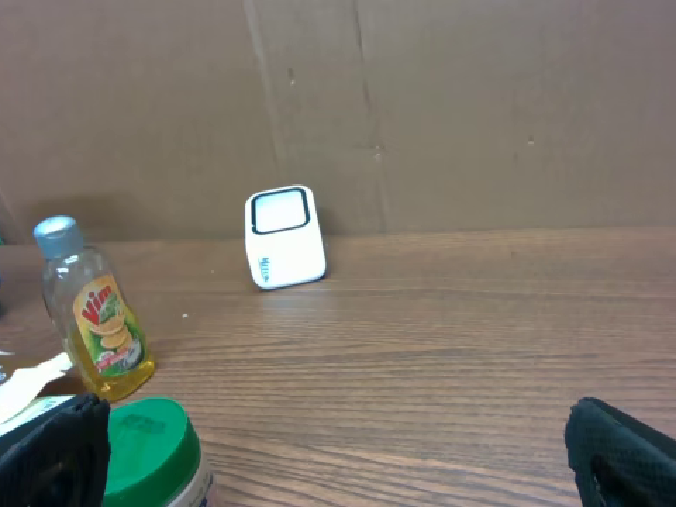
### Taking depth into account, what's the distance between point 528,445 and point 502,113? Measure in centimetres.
38.5cm

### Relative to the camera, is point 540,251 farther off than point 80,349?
yes

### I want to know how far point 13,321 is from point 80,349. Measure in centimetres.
27.8cm

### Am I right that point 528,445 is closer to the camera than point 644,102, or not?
yes

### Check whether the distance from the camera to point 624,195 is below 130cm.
yes

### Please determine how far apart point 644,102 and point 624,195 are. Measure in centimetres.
10.7cm

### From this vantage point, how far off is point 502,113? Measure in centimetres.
53.6cm

